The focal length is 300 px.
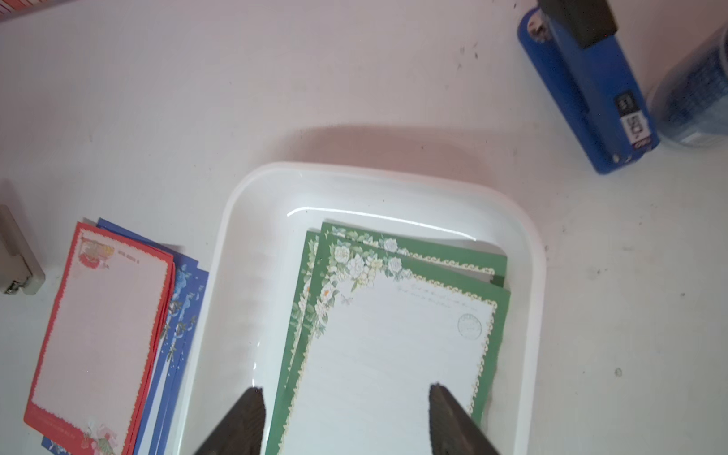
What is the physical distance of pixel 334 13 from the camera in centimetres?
34.8

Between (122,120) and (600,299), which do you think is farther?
(122,120)

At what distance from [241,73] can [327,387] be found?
1.145 feet

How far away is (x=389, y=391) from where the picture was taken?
0.28 meters

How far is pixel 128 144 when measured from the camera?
386 millimetres

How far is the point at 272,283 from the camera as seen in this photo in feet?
1.04

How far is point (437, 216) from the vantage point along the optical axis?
28.6 centimetres

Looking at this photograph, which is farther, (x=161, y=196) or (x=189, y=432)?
(x=161, y=196)

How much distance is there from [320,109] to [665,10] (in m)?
0.32

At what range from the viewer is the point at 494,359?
0.26m

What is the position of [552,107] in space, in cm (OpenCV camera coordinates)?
(17.3, -10.4, 29.0)

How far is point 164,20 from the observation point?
398 mm

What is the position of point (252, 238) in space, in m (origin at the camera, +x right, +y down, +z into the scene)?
(-0.109, 0.010, 0.287)

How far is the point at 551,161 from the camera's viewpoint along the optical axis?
282 mm

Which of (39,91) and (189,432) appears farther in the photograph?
(39,91)

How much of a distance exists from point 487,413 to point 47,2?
0.82 m

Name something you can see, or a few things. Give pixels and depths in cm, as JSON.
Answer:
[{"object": "grey stapler", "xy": [3, 253], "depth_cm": 37.5}, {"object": "red-bordered sheet", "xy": [99, 331], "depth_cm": 35.7}, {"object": "storage box", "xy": [231, 251], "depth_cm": 26.7}, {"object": "blue stapler", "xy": [585, 85], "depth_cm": 25.2}]

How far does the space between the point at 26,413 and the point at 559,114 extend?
707 millimetres
